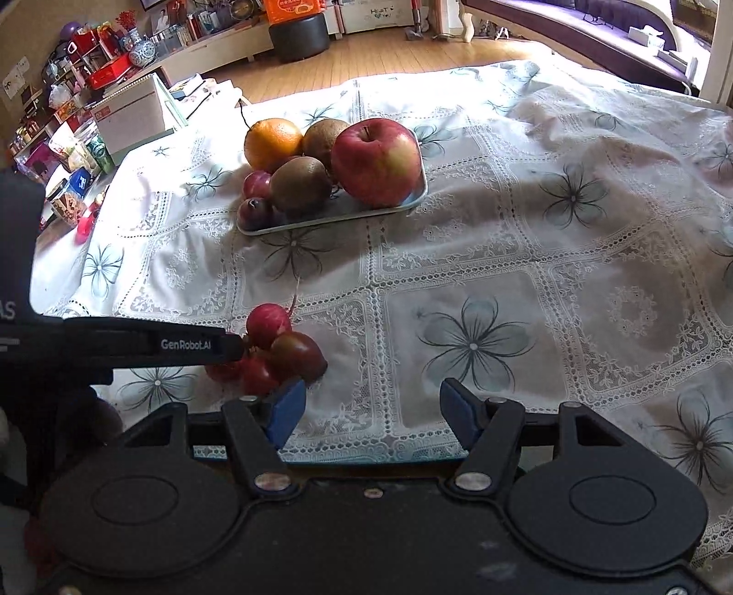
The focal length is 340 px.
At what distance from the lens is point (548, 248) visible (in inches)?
10.46

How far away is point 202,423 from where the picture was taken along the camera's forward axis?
0.261 feet

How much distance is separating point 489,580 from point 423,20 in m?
2.777

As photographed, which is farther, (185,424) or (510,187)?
(510,187)

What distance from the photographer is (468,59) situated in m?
1.557

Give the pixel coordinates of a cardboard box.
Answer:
[131, 115]

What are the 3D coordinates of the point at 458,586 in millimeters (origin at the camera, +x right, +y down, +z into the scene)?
(11, 39, 33)

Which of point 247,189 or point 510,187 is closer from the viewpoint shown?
point 510,187

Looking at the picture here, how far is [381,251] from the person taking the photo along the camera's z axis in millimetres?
298

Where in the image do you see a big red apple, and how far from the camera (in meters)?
[376,160], 0.251 meters

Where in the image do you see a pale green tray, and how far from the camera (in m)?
(320,219), 0.300 m

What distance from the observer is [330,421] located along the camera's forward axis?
22.1cm

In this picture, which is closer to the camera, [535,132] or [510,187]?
[510,187]

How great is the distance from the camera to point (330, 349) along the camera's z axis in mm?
258

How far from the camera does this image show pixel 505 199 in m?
0.286

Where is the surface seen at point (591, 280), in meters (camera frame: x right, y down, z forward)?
(0.175, -0.017, 0.238)

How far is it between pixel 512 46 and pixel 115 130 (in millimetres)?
2296

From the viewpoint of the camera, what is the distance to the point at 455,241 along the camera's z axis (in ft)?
0.936

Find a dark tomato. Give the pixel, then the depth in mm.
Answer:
[298,357], 233 mm

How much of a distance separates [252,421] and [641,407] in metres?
0.238

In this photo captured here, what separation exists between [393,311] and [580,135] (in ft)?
0.970
